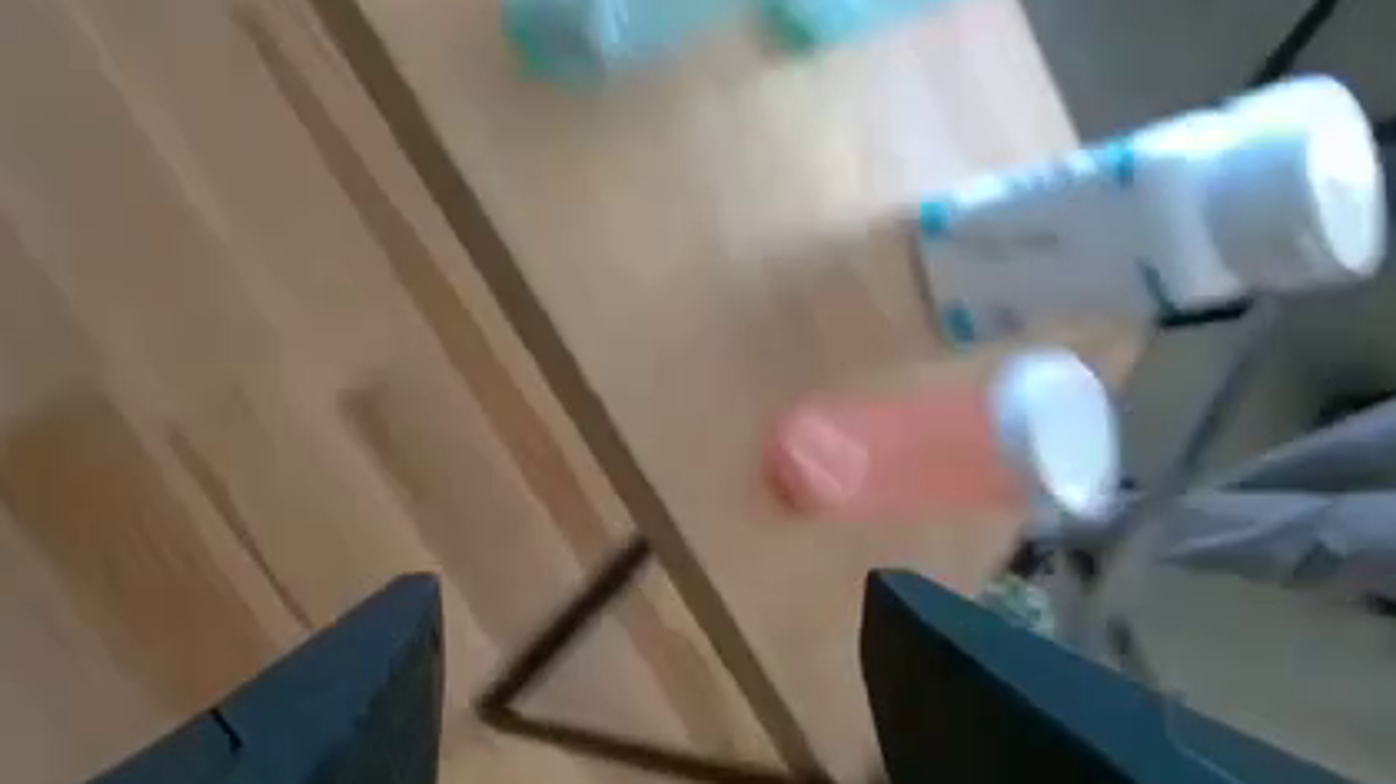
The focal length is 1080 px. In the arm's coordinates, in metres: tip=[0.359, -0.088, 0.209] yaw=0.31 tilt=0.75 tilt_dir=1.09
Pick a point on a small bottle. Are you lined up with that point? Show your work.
Small bottle: pixel (1208, 210)
Where the gripper would land if it went straight down: (159, 591)
Error right in the picture ≈ 0.144 m
Error up in the picture ≈ 0.076 m
Picture right, in the arm's axes = (cos(yaw), sin(yaw)) = (cos(0.31), sin(0.31)) = (0.952, 0.305)
Picture up, in the arm's axes = (-sin(yaw), cos(yaw)) = (-0.305, 0.952)
Move = error right * picture right + error up * picture up = 0.144 * (0.952, 0.305) + 0.076 * (-0.305, 0.952) = (0.114, 0.116) m
New position = tip + move = (0.359, -0.088) + (0.114, 0.116) = (0.473, 0.028) m
Distance to move = sqrt(0.114^2 + 0.116^2) = 0.163 m
Lined up (within 0.02 m)? 0.163 >= 0.02, so no
